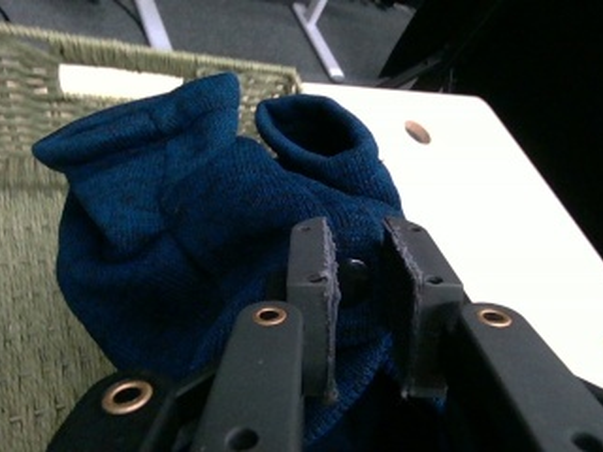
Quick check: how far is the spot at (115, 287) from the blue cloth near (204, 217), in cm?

4.1 centimetres

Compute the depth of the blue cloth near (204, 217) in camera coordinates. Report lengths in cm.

14.7 centimetres

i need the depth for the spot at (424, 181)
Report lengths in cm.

53.9 centimetres

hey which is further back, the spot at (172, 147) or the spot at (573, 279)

The spot at (573, 279)

